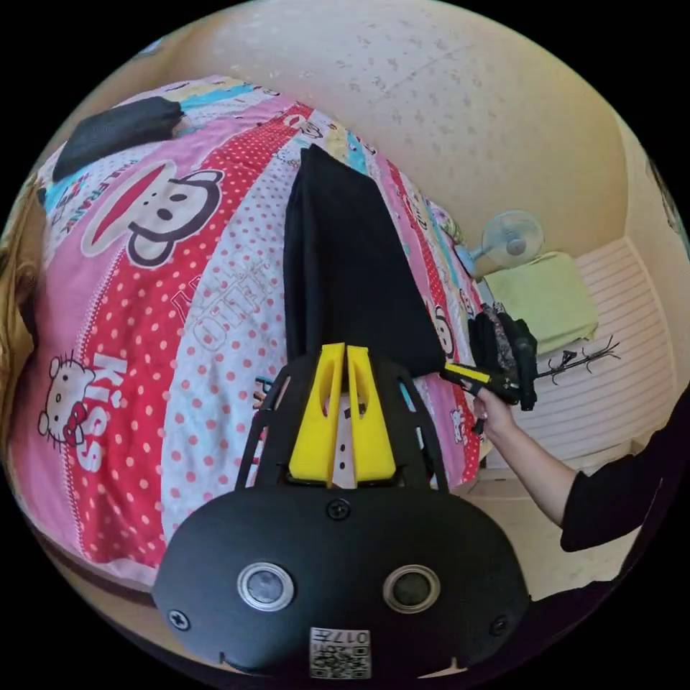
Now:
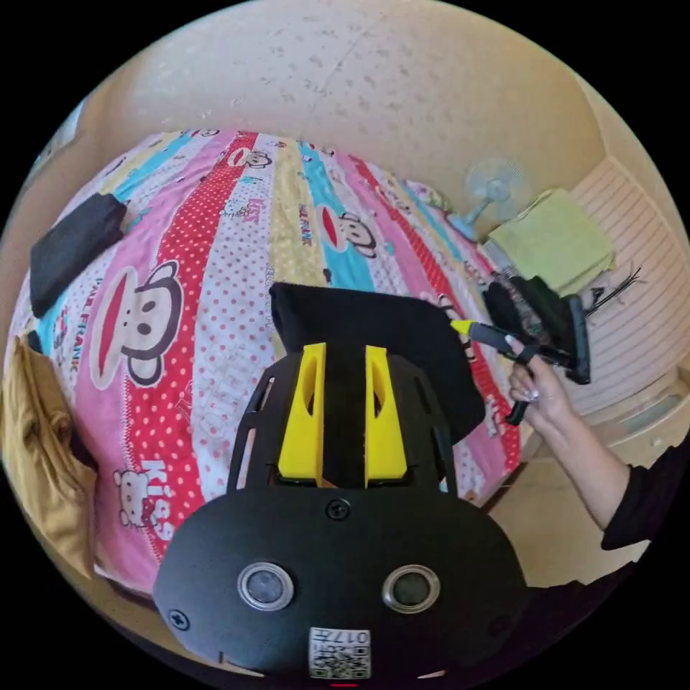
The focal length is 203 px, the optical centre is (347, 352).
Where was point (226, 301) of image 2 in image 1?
[262, 223]
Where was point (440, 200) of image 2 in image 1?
[453, 228]
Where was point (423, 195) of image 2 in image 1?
[440, 219]
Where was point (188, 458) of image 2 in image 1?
[164, 366]
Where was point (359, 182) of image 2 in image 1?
[391, 185]
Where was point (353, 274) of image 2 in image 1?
hidden
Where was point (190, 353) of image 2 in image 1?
[208, 251]
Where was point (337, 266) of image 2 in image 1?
hidden
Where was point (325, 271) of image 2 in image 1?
hidden
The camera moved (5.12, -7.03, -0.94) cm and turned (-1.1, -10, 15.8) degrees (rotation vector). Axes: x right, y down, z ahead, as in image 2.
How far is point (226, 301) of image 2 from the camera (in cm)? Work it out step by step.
In image 1: (262, 223)
Lens distortion: too large to triangulate
Estimated depth ≈ 24.4 cm
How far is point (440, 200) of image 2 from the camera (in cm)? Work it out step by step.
In image 1: (453, 228)
Lens distortion: too large to triangulate
Estimated depth ≈ 96.4 cm
